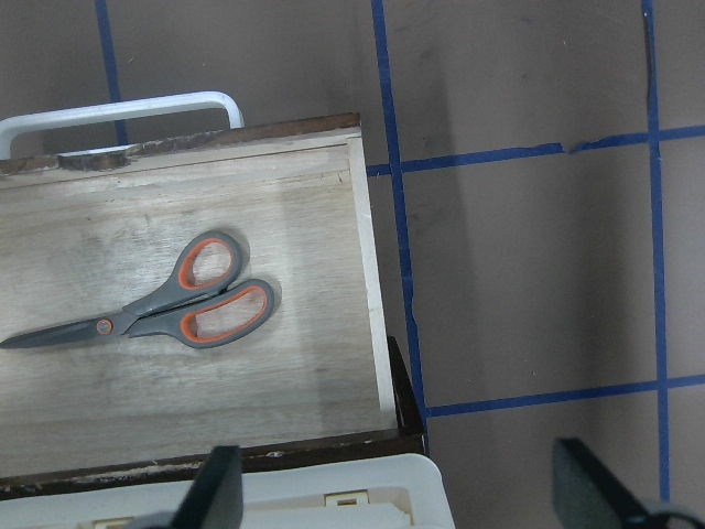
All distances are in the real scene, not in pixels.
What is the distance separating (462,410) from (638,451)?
18.4 cm

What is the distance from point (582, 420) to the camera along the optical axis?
1.651 feet

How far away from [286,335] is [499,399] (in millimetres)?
246

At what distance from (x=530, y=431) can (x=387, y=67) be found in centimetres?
37.5

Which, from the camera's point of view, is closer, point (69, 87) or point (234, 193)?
point (234, 193)

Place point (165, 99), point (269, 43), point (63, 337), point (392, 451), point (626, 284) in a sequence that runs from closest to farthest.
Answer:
point (392, 451) < point (165, 99) < point (63, 337) < point (269, 43) < point (626, 284)

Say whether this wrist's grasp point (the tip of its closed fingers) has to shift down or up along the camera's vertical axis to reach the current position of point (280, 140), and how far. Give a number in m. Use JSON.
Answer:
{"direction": "up", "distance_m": 0.132}

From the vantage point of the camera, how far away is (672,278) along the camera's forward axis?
0.485 metres

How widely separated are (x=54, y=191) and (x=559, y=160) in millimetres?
410

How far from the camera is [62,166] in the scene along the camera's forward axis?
1.000 ft

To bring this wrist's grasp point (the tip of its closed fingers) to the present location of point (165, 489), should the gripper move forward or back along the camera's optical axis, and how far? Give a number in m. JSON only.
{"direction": "forward", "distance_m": 0.118}

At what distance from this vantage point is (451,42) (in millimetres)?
455

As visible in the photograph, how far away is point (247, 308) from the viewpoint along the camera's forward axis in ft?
1.202

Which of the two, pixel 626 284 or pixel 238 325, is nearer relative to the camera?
pixel 238 325

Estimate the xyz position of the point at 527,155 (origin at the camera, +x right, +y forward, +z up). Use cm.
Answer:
(15.5, 46.9, 9.7)

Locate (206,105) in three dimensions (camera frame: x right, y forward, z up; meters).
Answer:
(-0.101, 0.336, 0.103)

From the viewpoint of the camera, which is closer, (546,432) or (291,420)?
(291,420)

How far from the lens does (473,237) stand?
478 millimetres

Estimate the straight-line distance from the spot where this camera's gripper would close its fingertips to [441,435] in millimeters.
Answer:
369

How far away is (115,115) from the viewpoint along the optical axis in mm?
332

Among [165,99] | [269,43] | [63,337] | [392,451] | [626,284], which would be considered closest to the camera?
[392,451]

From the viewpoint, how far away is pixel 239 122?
1.089ft

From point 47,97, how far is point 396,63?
31.7cm

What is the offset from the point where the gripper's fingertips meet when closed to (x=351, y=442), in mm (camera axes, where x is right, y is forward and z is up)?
(-15, 126, -42)

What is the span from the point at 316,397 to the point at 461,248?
20.1 cm

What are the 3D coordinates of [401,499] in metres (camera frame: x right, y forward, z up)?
(0.021, 0.249, -0.117)

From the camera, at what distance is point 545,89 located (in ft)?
1.513
